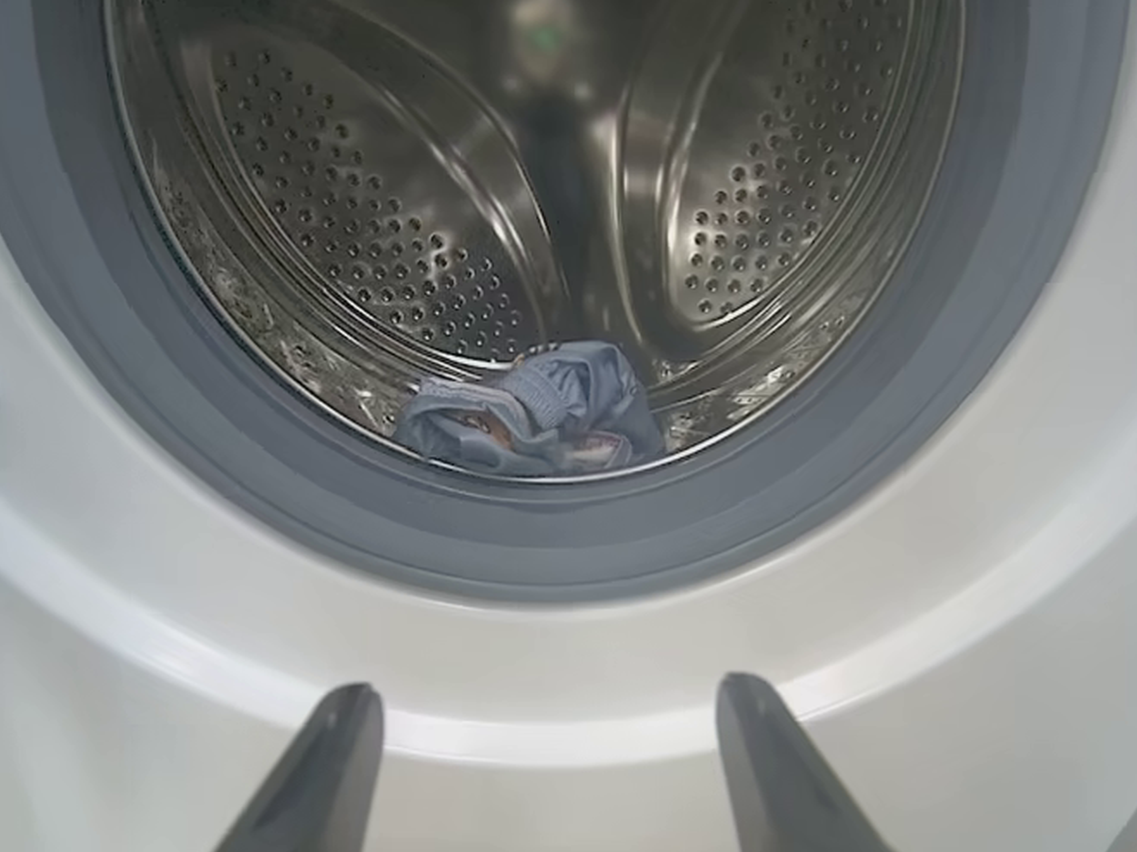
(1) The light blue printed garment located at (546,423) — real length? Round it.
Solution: 5 inches
